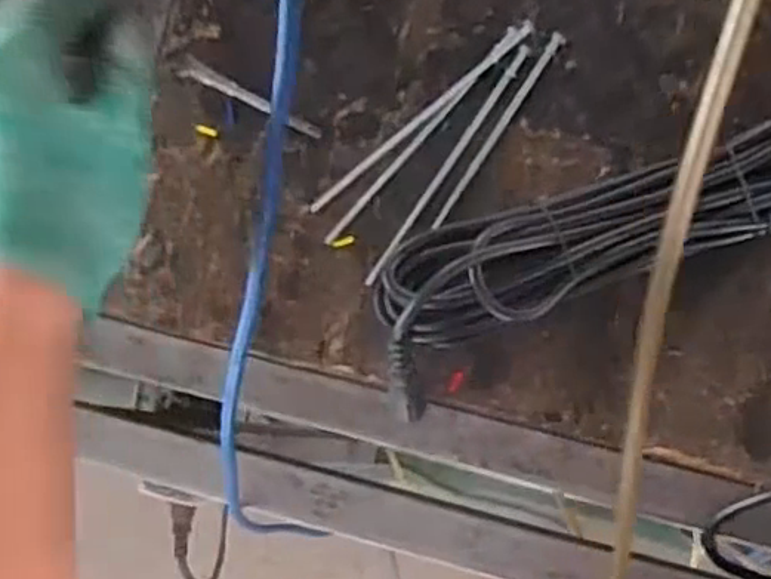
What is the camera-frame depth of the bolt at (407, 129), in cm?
58.7
